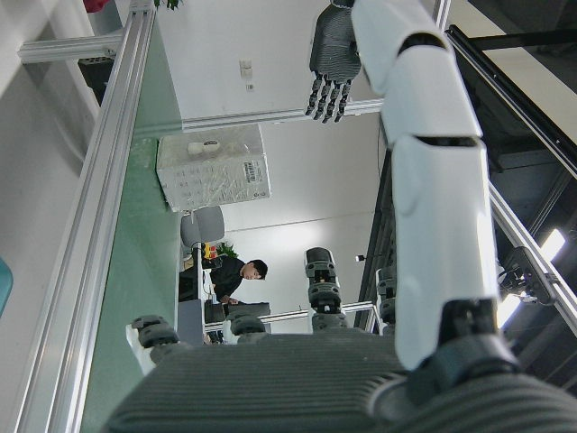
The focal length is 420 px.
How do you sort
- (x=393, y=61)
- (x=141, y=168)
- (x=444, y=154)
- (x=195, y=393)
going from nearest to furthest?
(x=195, y=393), (x=444, y=154), (x=393, y=61), (x=141, y=168)

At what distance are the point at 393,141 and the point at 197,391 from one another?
0.485ft

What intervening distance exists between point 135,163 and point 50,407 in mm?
387

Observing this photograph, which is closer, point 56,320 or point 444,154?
point 444,154

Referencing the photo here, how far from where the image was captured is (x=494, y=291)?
0.578ft

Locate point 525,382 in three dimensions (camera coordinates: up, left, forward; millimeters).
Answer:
(-54, -78, 138)

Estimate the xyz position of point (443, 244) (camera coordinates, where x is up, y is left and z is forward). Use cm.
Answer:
(-1.1, -6.6, 18.0)

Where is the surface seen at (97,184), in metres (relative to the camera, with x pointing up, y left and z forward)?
(0.045, 0.245, 0.534)

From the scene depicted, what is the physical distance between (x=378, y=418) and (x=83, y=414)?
326 millimetres

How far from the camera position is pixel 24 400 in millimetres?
352

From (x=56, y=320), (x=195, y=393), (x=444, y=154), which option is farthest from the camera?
(x=56, y=320)

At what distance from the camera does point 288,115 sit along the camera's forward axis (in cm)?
127.9

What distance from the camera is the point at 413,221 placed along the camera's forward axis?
0.627ft

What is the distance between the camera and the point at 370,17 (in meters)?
0.268

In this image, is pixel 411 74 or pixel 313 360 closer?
pixel 313 360

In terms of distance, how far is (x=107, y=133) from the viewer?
61.5 centimetres

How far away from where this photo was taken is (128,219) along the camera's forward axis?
22.32 inches

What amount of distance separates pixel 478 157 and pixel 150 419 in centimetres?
17.5

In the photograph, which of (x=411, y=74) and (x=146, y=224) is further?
(x=146, y=224)

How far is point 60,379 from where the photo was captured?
365 millimetres

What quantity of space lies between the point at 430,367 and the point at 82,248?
0.418 meters

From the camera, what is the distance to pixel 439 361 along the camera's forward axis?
0.538 feet
